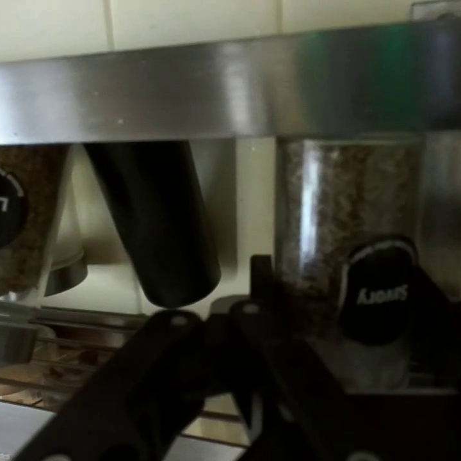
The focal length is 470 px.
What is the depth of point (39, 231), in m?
0.16
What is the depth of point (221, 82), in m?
0.12
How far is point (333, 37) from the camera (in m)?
0.11
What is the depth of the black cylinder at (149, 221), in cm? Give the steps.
Physical size: about 3.8 cm
Endpoints: (116, 230), (205, 207)
Size in pixels = sqrt((205 - 116)^2 + (230 - 207)^2) = 92 px
Distance from the camera = focal length * physical size / size in pixels = 470 * 3.8 / 92 = 19.4 cm
